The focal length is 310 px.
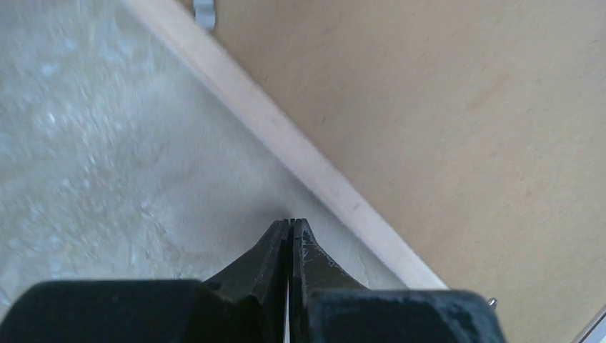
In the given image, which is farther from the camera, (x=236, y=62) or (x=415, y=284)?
(x=415, y=284)

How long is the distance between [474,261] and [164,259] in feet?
0.56

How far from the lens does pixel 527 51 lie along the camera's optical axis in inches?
6.50

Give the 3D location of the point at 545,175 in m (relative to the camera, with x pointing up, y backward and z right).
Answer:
(0.000, -0.183, 0.144)

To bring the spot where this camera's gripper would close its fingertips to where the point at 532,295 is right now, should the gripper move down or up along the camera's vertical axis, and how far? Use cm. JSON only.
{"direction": "down", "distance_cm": 5.3}

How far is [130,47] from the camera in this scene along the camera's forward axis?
0.13m

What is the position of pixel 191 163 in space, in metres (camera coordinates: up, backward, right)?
(0.005, -0.140, -0.053)

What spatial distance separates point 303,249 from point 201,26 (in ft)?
0.32

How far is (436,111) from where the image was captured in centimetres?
15.5

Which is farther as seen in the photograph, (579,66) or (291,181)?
(579,66)

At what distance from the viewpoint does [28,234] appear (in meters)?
0.13

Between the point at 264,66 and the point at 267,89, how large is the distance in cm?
1.0

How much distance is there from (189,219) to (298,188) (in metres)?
0.05

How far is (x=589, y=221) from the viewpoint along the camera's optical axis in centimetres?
20.1

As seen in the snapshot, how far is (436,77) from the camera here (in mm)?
152

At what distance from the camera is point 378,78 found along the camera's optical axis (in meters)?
0.14

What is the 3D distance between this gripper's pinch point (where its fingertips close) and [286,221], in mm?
9

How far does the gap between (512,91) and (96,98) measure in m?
0.20

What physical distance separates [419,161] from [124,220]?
144 mm

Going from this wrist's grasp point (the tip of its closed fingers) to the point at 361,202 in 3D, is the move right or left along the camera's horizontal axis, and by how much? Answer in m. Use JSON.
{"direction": "right", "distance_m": 0.034}

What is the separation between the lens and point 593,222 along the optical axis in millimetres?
202

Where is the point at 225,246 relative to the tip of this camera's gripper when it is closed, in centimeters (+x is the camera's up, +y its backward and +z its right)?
(-1.1, -0.3, -3.3)

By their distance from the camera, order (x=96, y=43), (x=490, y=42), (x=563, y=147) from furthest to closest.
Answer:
1. (x=563, y=147)
2. (x=490, y=42)
3. (x=96, y=43)

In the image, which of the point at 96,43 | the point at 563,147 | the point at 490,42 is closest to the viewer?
the point at 96,43

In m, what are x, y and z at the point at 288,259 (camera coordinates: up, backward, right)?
(-0.028, -0.102, -0.006)

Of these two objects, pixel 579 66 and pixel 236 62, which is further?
pixel 579 66

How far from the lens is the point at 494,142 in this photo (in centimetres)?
16.7
